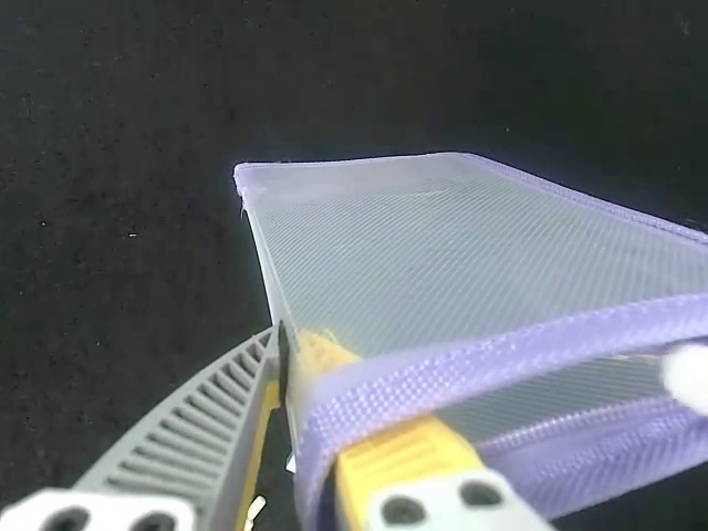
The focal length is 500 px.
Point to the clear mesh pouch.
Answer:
(444, 254)

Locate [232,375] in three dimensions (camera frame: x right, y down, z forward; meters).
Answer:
(-0.025, 0.027, 0.115)

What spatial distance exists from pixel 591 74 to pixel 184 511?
1.001 ft

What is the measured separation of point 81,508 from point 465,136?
256mm

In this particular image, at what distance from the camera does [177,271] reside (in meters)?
0.266

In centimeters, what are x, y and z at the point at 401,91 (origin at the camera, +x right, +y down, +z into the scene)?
(3.3, -9.2, 27.7)

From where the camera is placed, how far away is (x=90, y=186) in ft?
0.861

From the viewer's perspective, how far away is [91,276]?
0.861 feet

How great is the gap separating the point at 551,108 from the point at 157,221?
22.5 centimetres

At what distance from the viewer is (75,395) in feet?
0.856

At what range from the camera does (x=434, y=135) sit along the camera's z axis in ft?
0.913

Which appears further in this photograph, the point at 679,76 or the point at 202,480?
the point at 679,76

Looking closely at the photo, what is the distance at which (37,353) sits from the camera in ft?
0.851

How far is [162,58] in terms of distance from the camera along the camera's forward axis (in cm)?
26.7

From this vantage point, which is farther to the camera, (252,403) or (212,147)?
(212,147)

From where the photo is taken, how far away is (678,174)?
0.955 feet

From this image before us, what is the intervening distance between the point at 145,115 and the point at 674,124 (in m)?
0.296

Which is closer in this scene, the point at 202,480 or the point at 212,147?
the point at 202,480
